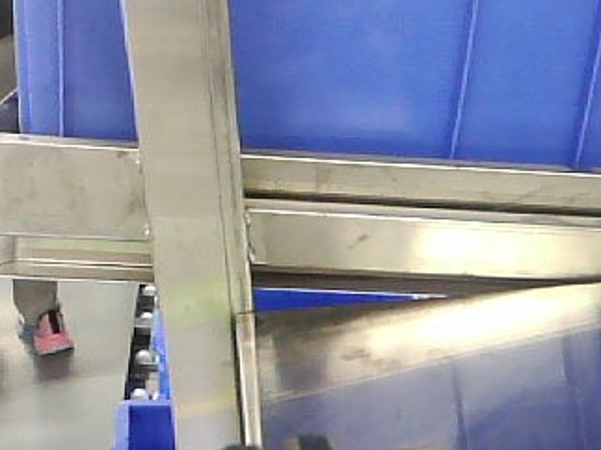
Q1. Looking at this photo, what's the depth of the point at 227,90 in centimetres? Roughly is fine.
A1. 59

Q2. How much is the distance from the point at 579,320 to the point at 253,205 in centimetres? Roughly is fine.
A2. 23

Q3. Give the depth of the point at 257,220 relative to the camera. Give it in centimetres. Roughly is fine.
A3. 62

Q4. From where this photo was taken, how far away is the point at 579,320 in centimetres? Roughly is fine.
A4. 59

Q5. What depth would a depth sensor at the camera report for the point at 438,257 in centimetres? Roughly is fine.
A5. 64

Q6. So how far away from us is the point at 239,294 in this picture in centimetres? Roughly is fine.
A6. 63

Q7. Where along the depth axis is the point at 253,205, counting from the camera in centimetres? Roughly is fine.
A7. 63

